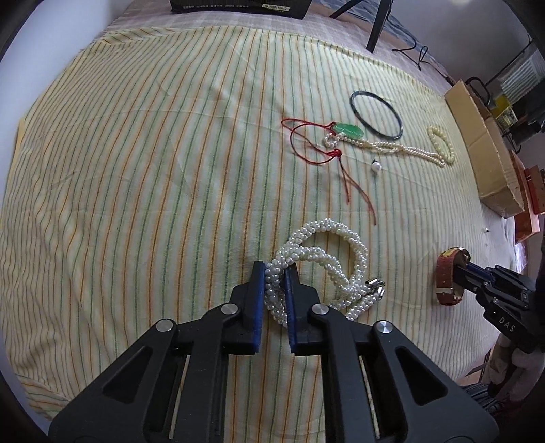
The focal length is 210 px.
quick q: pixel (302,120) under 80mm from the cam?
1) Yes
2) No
2

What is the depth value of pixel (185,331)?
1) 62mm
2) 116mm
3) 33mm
1

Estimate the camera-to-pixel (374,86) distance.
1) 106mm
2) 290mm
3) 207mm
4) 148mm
3

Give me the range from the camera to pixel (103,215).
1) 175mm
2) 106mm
2

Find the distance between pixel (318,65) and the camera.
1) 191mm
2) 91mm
1

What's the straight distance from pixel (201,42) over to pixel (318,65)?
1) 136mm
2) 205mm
1

